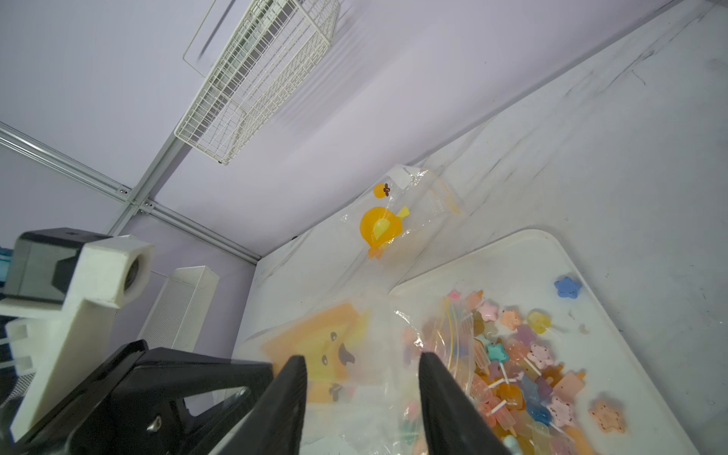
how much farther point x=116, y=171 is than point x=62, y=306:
539 millimeters
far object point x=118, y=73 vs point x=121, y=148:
point x=121, y=148
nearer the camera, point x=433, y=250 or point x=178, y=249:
point x=433, y=250
